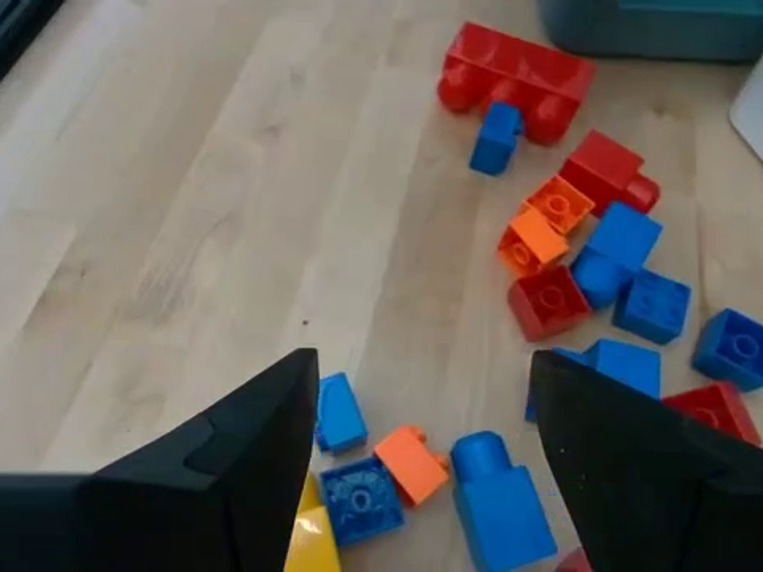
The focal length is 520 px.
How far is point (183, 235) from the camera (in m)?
0.307
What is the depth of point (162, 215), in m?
0.312
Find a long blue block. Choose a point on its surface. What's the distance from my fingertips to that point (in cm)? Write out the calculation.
Where the fingertips would meet: at (425, 381), depth: about 11.0 cm
Long blue block: at (509, 539), depth: about 21.4 cm
Ahead = object depth - fingertip depth = 21.4 - 11.0 = 10.4 cm
Right of the fingertips: about 4.5 cm
Down from the fingertips: about 8.4 cm
Total distance = sqrt(ahead^2 + right^2 + down^2) = sqrt(10.4^2 + 4.5^2 + 8.4^2) = 14.1 cm
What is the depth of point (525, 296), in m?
0.274
